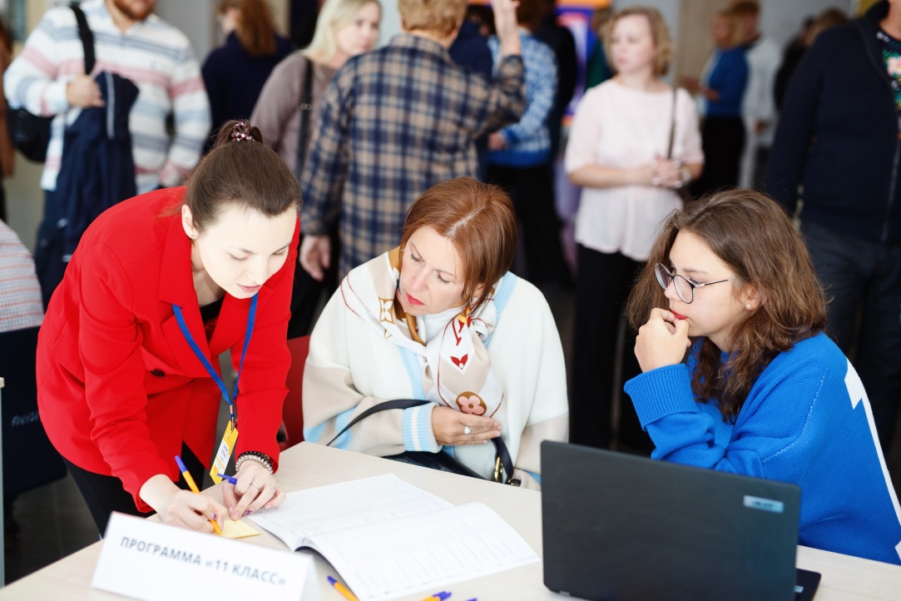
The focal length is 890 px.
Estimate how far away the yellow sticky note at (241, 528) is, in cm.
137.1
